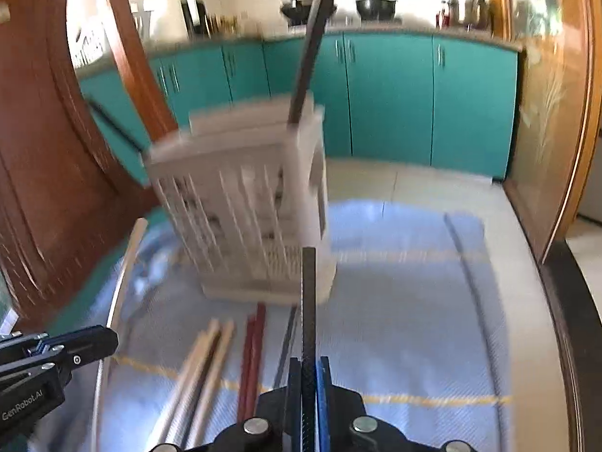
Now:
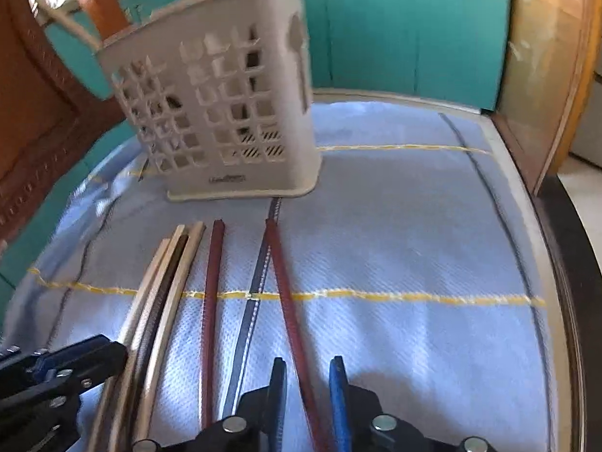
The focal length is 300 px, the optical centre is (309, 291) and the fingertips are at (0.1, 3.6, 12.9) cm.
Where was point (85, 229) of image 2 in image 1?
[126, 306]
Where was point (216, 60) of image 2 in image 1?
[250, 191]
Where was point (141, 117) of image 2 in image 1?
[183, 225]
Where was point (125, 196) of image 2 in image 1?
[165, 284]
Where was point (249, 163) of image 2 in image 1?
[274, 279]
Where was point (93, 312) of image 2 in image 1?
[137, 386]
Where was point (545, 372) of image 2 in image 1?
out of view
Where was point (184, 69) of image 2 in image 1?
[222, 195]
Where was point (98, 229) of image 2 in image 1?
[138, 309]
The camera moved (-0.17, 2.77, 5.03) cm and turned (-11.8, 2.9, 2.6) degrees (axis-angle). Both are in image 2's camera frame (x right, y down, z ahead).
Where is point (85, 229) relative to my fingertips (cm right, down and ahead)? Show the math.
In image 1: (126, 306)
Lens distortion: too large to triangulate
Estimated depth: about 22.5 cm
Right of the camera: about -21.6 cm
Down from the camera: about -6.0 cm
From the fingertips = (right, down, depth) - fingertips = (-21.6, -6.0, 22.5) - (0.1, 3.6, 12.9) = (-21.7, -9.6, 9.6) cm
Would closing now pinch that exact spot? no
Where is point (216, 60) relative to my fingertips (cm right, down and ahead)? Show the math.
In image 1: (250, 191)
Lens distortion: too large to triangulate
Estimated depth: about 12.9 cm
Right of the camera: about -5.4 cm
Down from the camera: about -13.4 cm
From the fingertips = (right, down, depth) - fingertips = (-5.4, -13.4, 12.9) - (0.1, 3.6, 12.9) = (-5.5, -17.0, 0.0) cm
Would closing now pinch that exact spot? no
